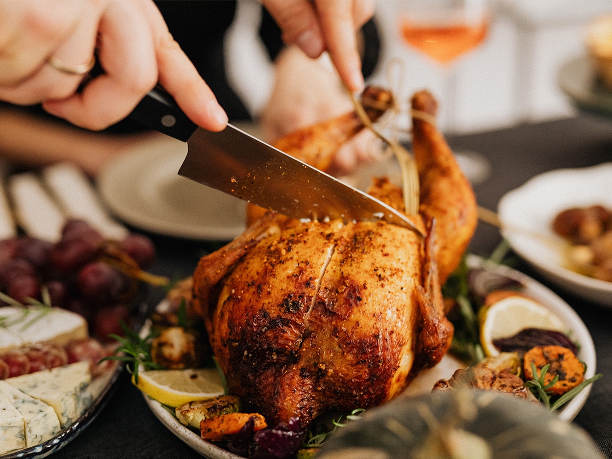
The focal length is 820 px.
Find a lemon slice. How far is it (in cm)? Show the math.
Pixel: (180, 384)
Opposite edges: (131, 380), (222, 384)
Size in pixels = sqrt((222 - 131)^2 + (384 - 380)^2) = 91 px
Actual size: about 6.4 cm
Depth = focal length * actual size / size in pixels = 820 * 6.4 / 91 = 57.7 cm
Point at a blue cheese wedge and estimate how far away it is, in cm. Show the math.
Pixel: (58, 389)
Opposite edges: (5, 379), (90, 400)
Size in pixels = sqrt((90 - 5)^2 + (400 - 379)^2) = 88 px
Actual size: about 6.1 cm
Depth = focal length * actual size / size in pixels = 820 * 6.1 / 88 = 56.8 cm
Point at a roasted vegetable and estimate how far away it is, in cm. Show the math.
Pixel: (490, 377)
Opposite edges: (435, 383), (517, 376)
Size in pixels = sqrt((517 - 435)^2 + (383 - 376)^2) = 82 px
Actual size: about 5.6 cm
Depth = focal length * actual size / size in pixels = 820 * 5.6 / 82 = 56.0 cm
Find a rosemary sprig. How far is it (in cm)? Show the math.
Pixel: (545, 387)
Opposite edges: (525, 384), (602, 377)
Size in pixels = sqrt((602 - 525)^2 + (384 - 377)^2) = 77 px
Actual size: about 5.2 cm
Depth = focal length * actual size / size in pixels = 820 * 5.2 / 77 = 55.4 cm
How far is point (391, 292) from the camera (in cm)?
55.6
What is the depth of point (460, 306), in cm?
67.1
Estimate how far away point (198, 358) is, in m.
0.614
